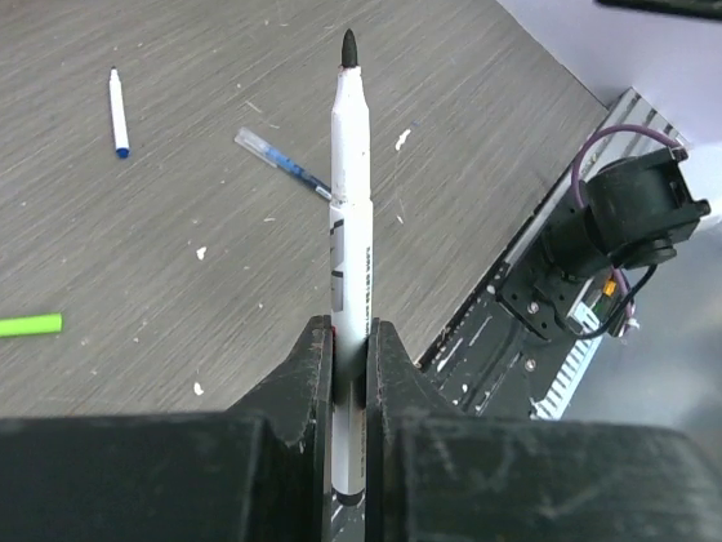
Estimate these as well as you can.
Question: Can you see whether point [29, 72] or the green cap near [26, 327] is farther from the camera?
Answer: Point [29, 72].

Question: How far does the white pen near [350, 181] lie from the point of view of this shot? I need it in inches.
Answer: 4.3 inches.

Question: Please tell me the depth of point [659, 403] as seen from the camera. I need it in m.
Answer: 0.511 meters.

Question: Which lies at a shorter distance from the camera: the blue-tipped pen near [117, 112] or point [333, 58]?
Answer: The blue-tipped pen near [117, 112].

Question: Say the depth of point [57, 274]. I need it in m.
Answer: 0.357 meters.

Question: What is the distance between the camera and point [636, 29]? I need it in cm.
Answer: 62.0 centimeters.

